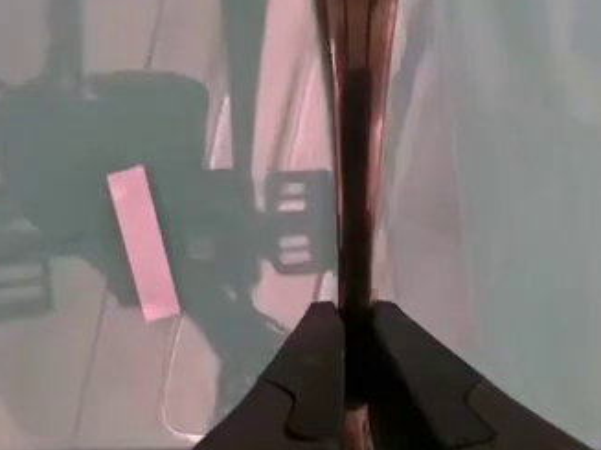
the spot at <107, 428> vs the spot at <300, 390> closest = spot at <300, 390>
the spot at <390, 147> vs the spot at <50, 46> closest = spot at <50, 46>
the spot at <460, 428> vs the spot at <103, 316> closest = spot at <460, 428>
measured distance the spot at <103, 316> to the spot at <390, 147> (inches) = 3.5
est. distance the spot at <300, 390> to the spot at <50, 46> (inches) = 4.3
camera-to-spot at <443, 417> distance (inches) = 2.6
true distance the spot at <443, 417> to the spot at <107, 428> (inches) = 4.6
